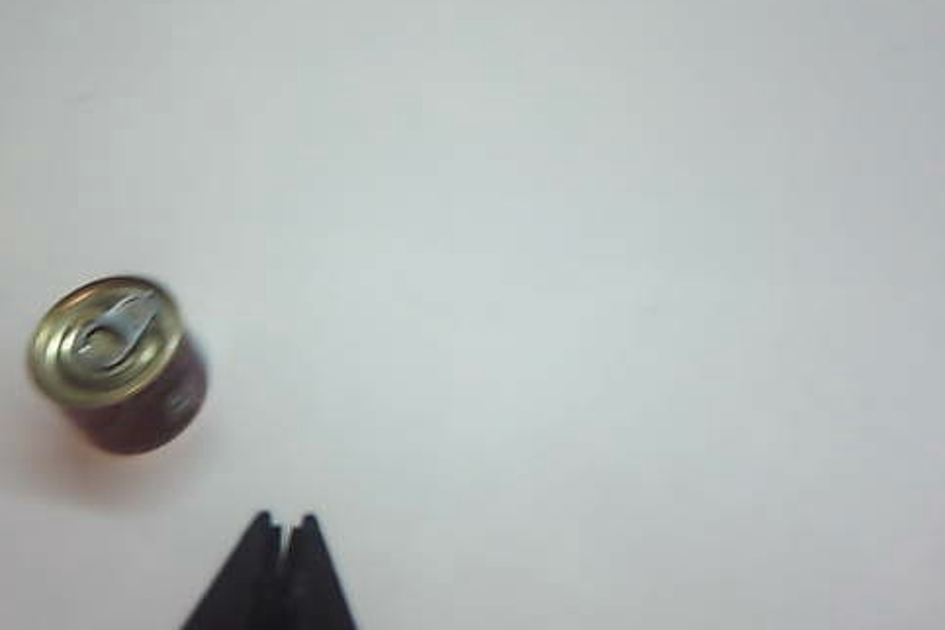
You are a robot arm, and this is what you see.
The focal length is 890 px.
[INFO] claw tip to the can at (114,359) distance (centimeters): 22.5
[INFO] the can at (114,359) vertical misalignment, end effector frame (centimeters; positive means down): 12.3
